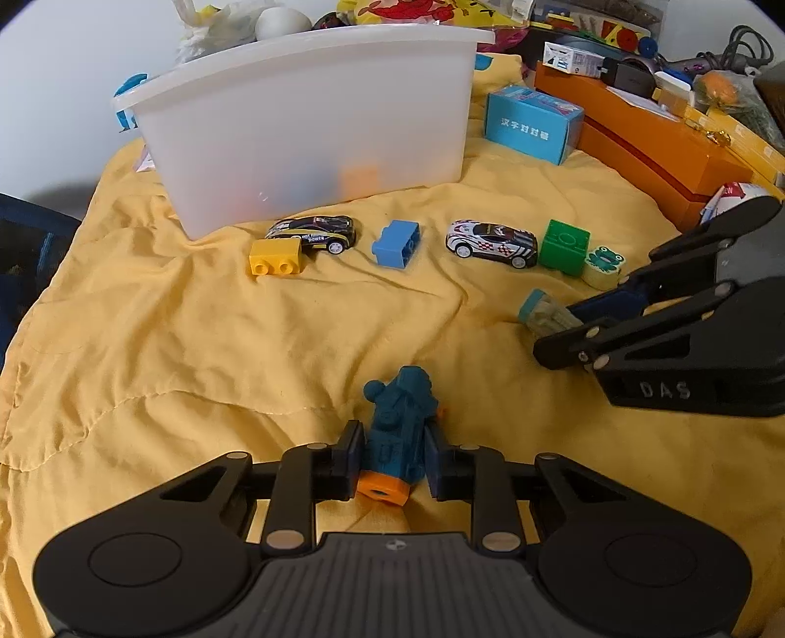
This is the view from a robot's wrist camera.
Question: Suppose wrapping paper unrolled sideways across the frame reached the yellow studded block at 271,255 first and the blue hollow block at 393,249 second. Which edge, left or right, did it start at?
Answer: left

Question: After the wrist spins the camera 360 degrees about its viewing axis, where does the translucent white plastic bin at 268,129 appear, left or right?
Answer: left

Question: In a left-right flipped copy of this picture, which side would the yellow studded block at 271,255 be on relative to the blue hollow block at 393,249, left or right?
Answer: right

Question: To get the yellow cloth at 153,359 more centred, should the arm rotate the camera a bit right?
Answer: no

